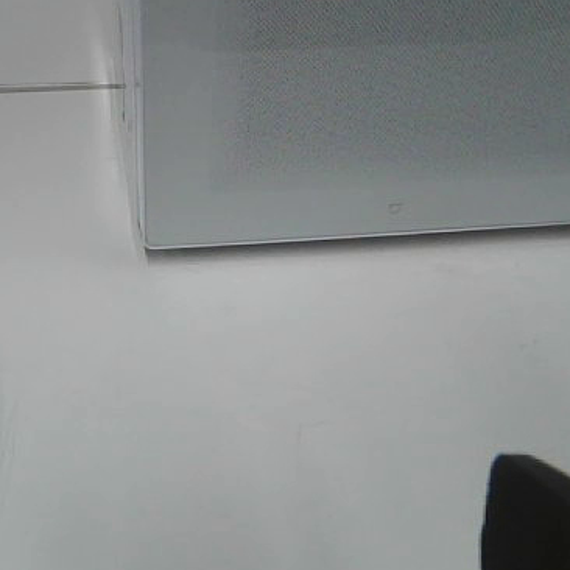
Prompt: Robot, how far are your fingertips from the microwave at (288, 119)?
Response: 37.1 cm.

